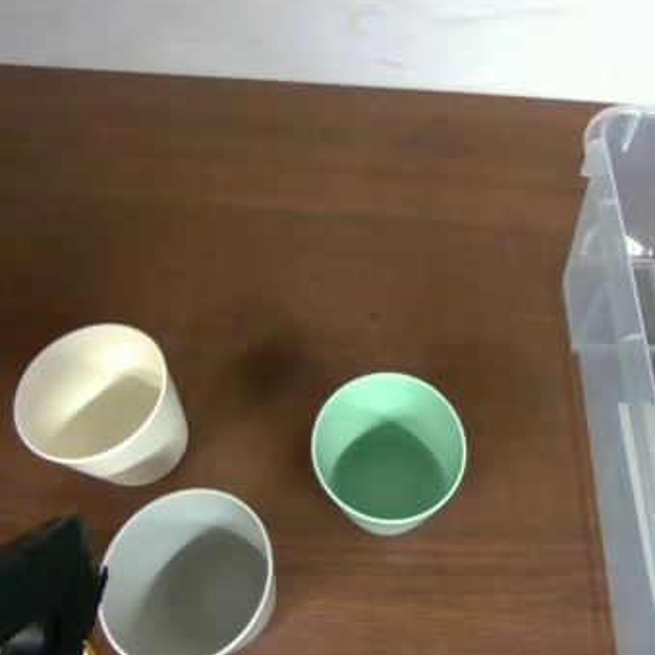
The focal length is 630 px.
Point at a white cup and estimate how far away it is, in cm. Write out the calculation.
Pixel: (99, 410)
Endpoints: (83, 472), (131, 329)
Apparent span = sqrt((131 - 83)^2 + (472 - 329)^2) = 151 px
True span: about 7.8 cm
Distance from the camera = focal length * true span / apparent span = 630 * 7.8 / 151 = 32.5 cm
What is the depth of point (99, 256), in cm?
46.7
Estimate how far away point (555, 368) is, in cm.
43.0
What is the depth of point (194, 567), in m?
0.36
